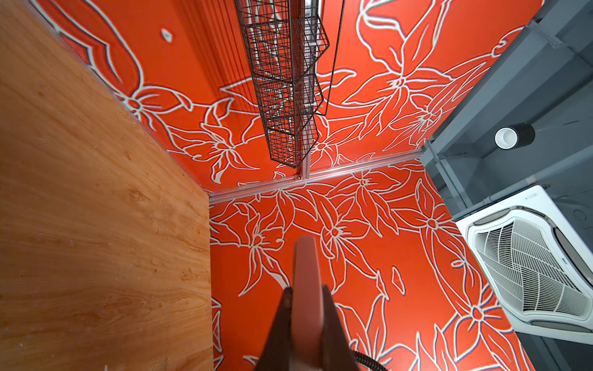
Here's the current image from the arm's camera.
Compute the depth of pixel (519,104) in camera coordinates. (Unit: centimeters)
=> 214 centimeters
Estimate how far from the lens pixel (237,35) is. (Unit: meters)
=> 0.39 meters
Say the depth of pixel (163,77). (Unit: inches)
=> 17 inches
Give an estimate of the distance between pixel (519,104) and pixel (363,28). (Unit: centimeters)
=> 276 centimeters
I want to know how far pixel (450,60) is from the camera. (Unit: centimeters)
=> 55 centimeters
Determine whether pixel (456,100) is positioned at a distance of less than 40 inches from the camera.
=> Yes
